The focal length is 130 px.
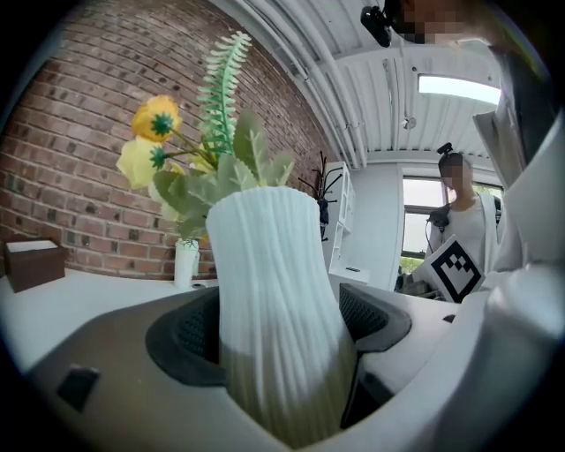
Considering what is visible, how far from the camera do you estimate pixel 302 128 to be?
1173mm

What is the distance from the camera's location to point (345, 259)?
6.581 ft

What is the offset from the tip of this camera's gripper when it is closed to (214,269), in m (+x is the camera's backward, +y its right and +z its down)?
(-0.524, -0.370, 0.181)

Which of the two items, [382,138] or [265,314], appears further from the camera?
[382,138]

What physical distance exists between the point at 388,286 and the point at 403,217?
3.886 feet

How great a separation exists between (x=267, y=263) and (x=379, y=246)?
249.3 centimetres

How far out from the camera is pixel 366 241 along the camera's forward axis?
203.2 centimetres

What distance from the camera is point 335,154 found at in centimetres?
203.8

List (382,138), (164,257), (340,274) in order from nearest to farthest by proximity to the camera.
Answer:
1. (164,257)
2. (340,274)
3. (382,138)

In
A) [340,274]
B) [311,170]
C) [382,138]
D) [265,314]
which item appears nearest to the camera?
[265,314]

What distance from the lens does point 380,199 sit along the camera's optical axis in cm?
203.8

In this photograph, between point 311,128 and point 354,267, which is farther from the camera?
point 354,267

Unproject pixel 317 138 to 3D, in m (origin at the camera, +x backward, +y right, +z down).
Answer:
(-1.464, 0.425, -1.084)

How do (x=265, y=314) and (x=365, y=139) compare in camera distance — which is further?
(x=365, y=139)

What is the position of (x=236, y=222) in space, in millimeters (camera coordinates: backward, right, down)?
(-60, -22, -1)

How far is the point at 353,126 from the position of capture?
54.15 inches

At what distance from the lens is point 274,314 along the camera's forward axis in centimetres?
5.1

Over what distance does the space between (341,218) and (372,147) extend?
6.536 ft

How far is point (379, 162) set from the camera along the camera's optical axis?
6.988ft

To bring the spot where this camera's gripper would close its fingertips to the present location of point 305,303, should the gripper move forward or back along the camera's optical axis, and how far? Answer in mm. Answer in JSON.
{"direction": "back", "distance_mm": 55}

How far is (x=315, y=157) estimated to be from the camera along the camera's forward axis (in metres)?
1.447

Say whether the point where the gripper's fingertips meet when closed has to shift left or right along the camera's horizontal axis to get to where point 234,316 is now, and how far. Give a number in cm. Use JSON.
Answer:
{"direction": "left", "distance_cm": 3.2}

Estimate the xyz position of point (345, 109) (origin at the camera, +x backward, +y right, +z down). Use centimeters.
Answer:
(-118.8, 73.3, -136.8)

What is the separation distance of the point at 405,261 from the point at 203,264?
292.6 centimetres

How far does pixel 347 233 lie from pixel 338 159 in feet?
4.496

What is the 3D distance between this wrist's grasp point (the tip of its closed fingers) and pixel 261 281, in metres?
0.064

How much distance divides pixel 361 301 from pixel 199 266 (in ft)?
2.290
